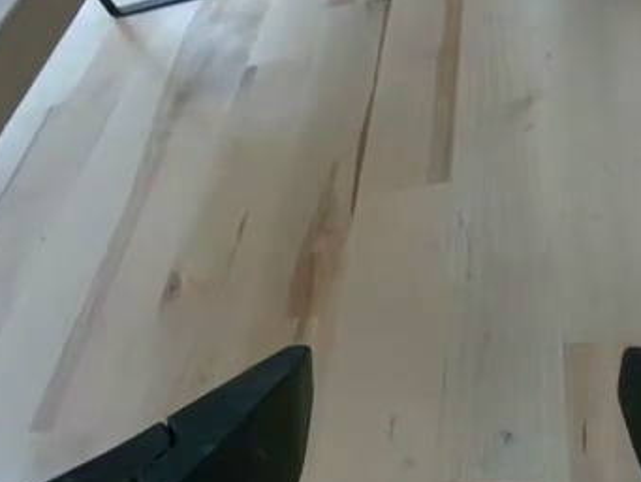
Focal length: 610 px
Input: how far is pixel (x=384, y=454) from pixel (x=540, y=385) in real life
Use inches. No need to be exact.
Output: approx. 2 in
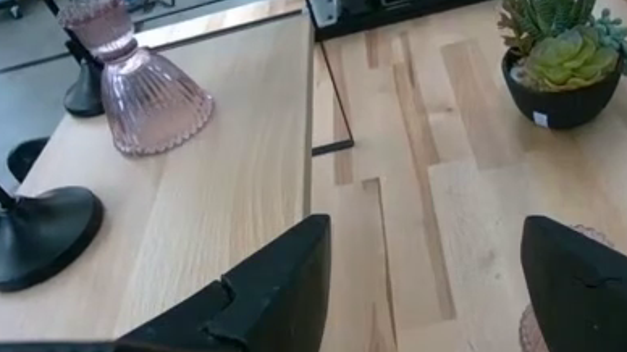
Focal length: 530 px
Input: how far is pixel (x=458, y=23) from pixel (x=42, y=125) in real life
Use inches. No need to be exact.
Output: approx. 96 in
